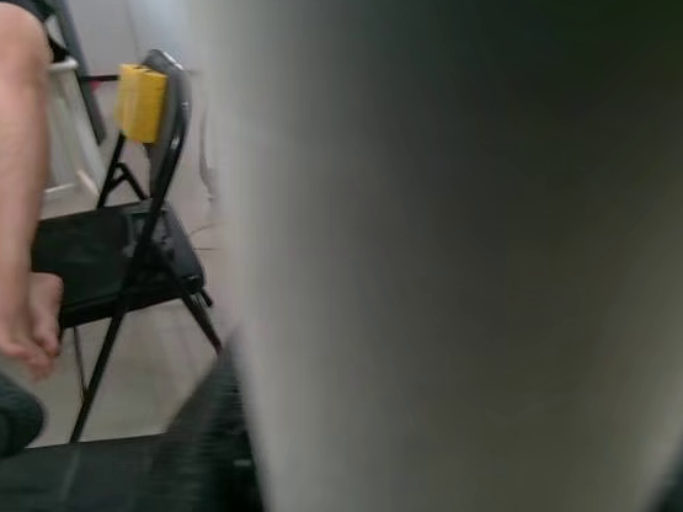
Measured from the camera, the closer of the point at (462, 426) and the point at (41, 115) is the point at (462, 426).
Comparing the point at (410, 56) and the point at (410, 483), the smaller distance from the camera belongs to the point at (410, 56).
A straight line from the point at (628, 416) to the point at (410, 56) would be 4.8 centimeters long.
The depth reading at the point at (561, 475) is 6.2 centimeters.
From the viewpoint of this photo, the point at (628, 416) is 5.8 centimeters away.
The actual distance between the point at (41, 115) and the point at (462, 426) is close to 98.5 centimeters.
